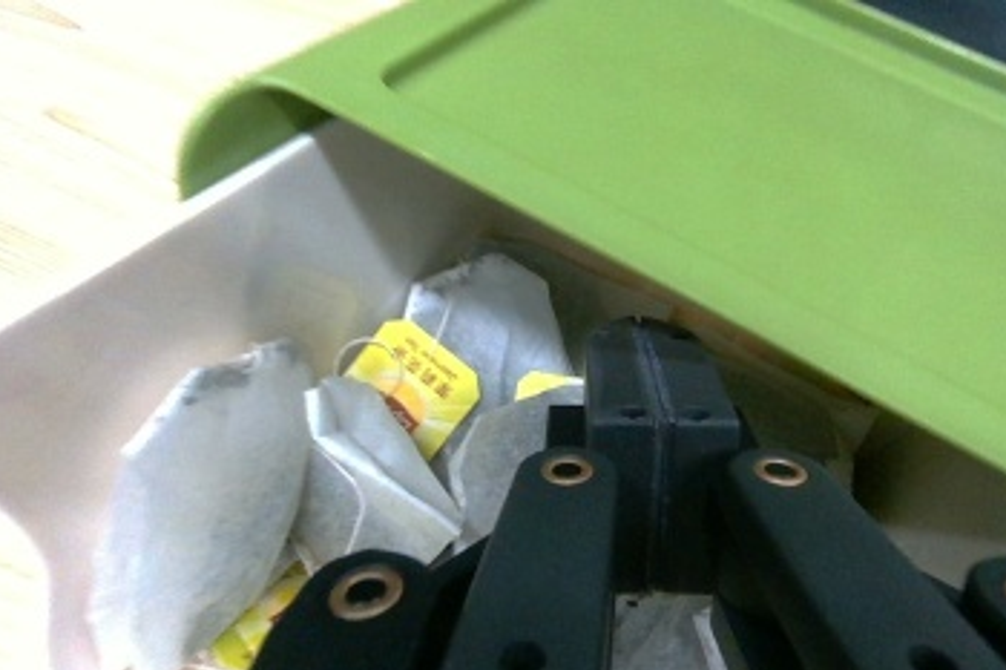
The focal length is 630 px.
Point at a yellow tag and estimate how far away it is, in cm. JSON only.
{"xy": [423, 381], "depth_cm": 14.3}
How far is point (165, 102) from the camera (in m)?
0.28
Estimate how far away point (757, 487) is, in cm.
7.0
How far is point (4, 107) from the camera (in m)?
0.26
